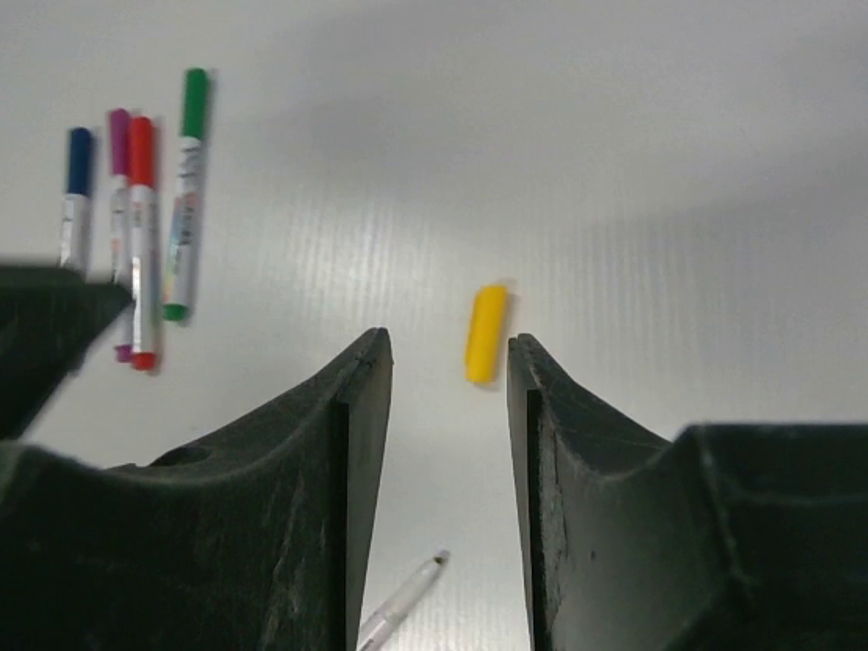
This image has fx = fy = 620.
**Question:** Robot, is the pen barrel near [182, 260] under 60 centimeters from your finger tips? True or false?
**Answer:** true

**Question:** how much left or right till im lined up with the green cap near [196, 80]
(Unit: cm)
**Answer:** 15.1 centimeters to the left, more or less.

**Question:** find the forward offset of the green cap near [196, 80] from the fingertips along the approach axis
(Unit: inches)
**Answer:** That'd be 8.4 inches.

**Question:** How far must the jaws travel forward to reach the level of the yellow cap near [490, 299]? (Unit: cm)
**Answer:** 7.4 centimeters more.

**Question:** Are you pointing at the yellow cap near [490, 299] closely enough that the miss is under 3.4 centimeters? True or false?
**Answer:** false

